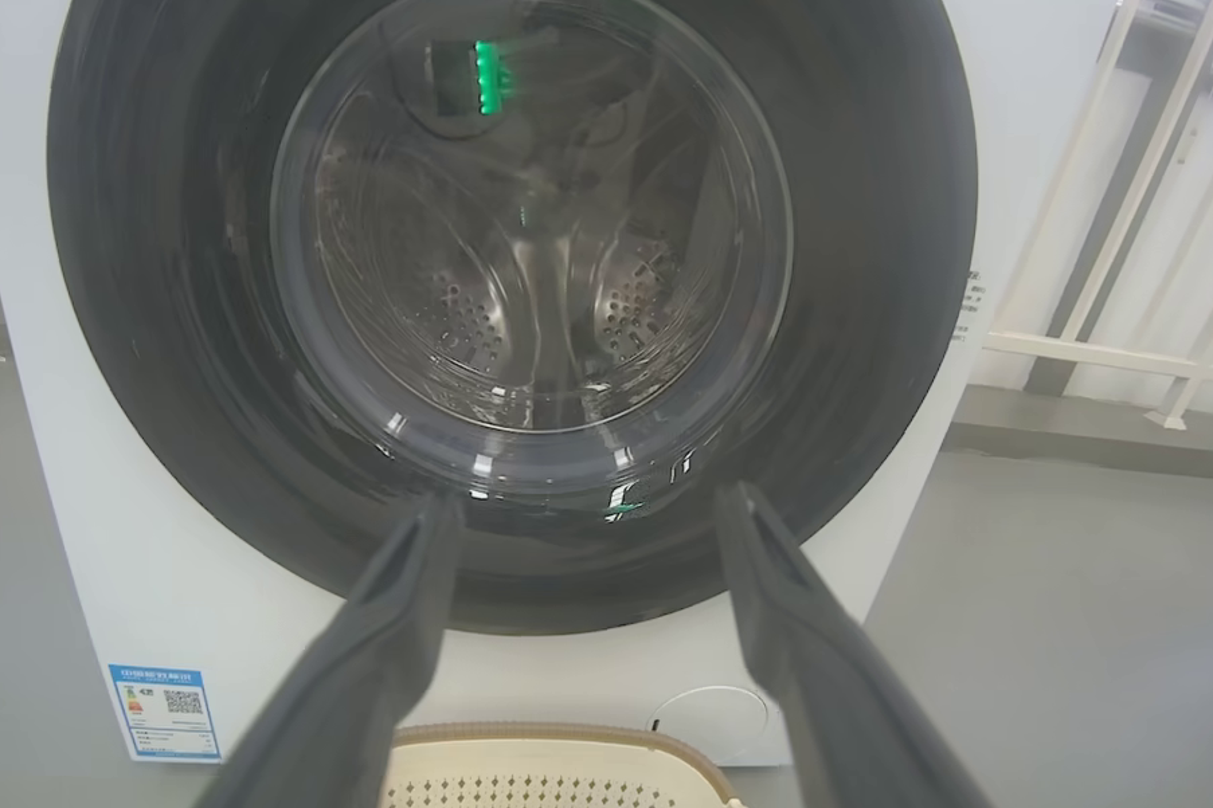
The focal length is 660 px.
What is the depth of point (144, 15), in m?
0.27
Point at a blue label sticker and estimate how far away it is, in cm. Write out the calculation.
Location: (161, 706)
Opposite edges: (120, 712), (210, 712)
Span in the image = 210 - 120 = 90 px
True span: about 7.0 cm
Distance = focal length * true span / span in the image = 660 * 7.0 / 90 = 51.3 cm
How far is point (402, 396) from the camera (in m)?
0.42
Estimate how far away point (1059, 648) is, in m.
0.88
